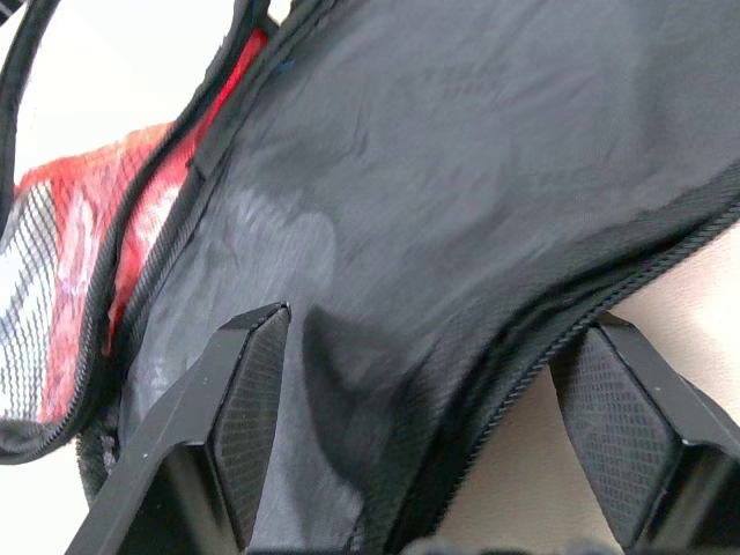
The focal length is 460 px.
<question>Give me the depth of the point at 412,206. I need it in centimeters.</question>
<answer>11.2</answer>
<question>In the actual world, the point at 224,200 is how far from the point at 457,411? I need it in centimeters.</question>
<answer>9.8</answer>
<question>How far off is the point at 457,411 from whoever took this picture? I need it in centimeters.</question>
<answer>7.4</answer>
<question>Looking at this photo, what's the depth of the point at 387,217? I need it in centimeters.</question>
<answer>11.3</answer>
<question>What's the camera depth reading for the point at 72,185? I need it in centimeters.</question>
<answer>16.2</answer>
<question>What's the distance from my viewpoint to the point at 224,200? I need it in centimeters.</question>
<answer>13.9</answer>
